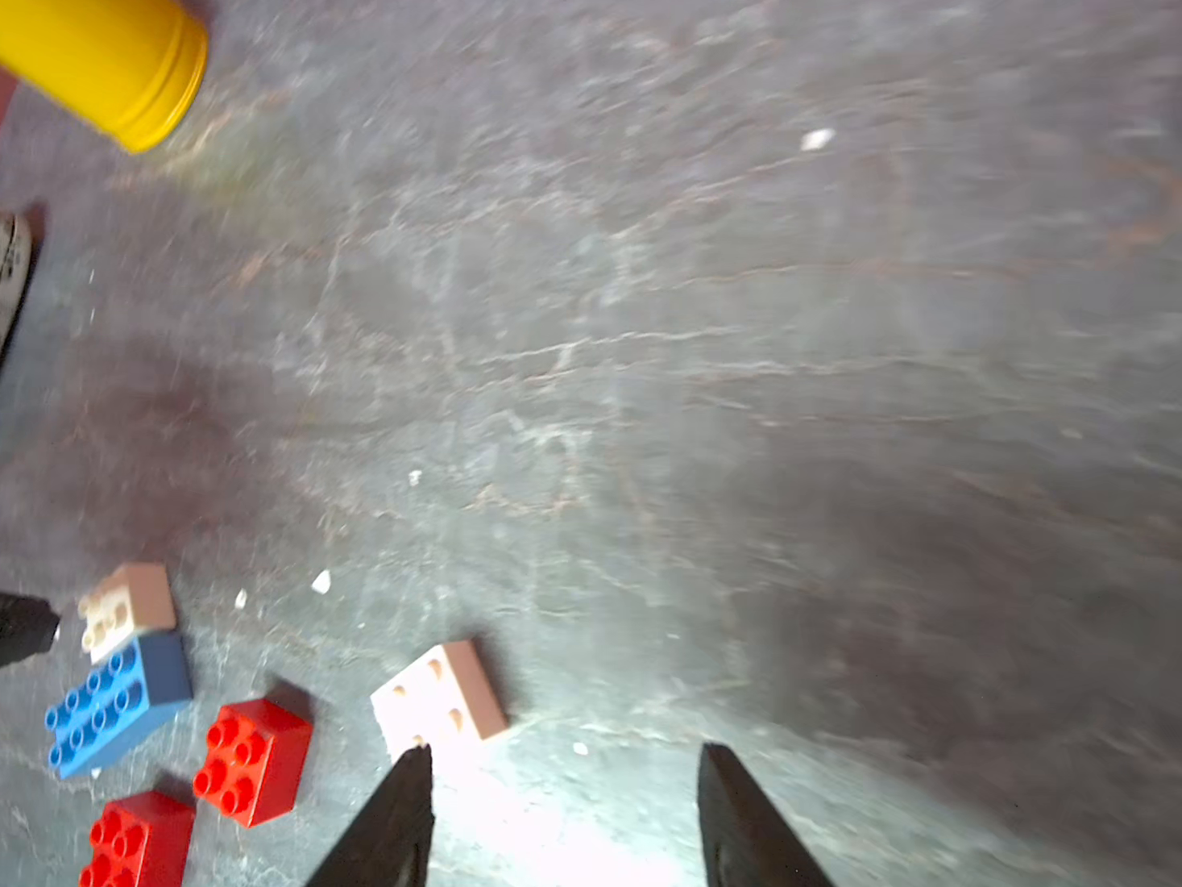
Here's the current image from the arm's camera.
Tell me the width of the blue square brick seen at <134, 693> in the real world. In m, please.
0.035 metres

